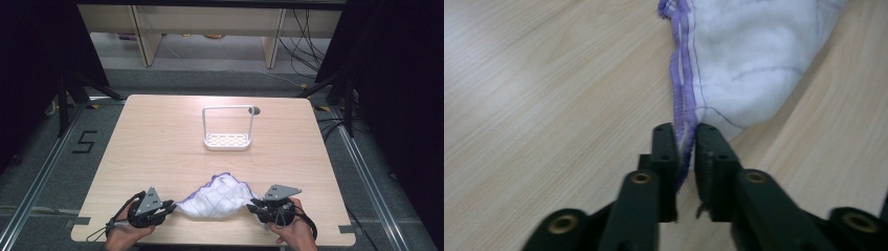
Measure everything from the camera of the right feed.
Depth reading at the spot at pixel column 867, row 52 (cm)?

16.7 centimeters

From where the camera stands, is the spot at pixel column 847, row 63 or the cloth seen at column 746, row 63 closer?

The cloth seen at column 746, row 63

Compared with the spot at pixel column 659, row 67, is the spot at pixel column 524, row 195 closer to the camera?

Yes

Estimate how far from the lens the spot at pixel column 821, row 152 is. (in cm)

13.2 centimeters

Verify: the spot at pixel column 775, row 140 has smaller depth from the camera than the spot at pixel column 769, row 88.

No

Distance of the spot at pixel column 775, row 140 relative to the cloth seen at column 746, row 63 (cm)?

5.0 centimeters

